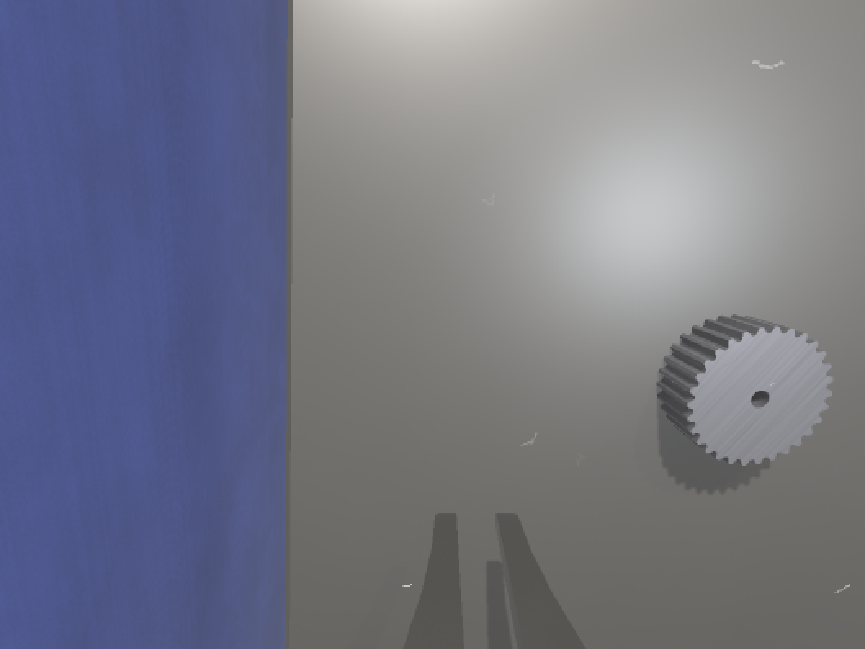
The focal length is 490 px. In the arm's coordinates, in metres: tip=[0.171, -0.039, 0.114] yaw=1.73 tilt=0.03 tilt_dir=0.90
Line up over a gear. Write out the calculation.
Gear: at (728, 380)
Where the gripper would land: (466, 451)
Gap right in the image ≈ 0.076 m
Gap up in the image ≈ 0.033 m
Image right, in the arm's axes = (cos(yaw), sin(yaw)) = (cos(1.73), sin(1.73)) = (-0.159, 0.987)
Image up, in the arm's axes = (-sin(yaw), cos(yaw)) = (-0.987, -0.159)
Move = gap right × image right + gap up × image up = 0.076 × (-0.159, 0.987) + 0.033 × (-0.987, -0.159) = (-0.045, 0.070) m
Goal = tip + move = (0.171, -0.039) + (-0.045, 0.070) = (0.126, 0.031) m
Distance to move = √((-0.045)² + 0.070²) = 0.083 m
Lined up to begin with (within 0.02 m)? 0.083 ≥ 0.02, so no
